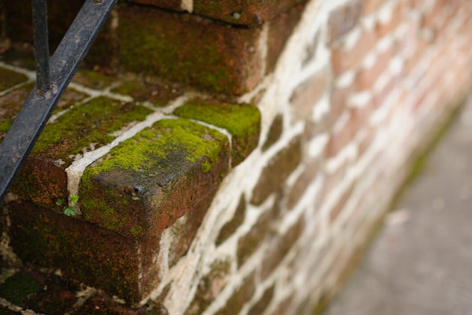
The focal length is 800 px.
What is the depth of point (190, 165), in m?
0.929
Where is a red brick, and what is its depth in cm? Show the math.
Position in the image: (83, 251)
Endpoints: (11, 223), (157, 280)
Span in pixels = sqrt((157 - 11)^2 + (280 - 223)^2) = 157 px
True span ≈ 19.0 cm
Distance from the camera = focal length * true span / span in pixels = 800 * 19.0 / 157 = 96.8 cm
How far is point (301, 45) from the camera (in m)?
1.174
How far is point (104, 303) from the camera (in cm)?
98.7
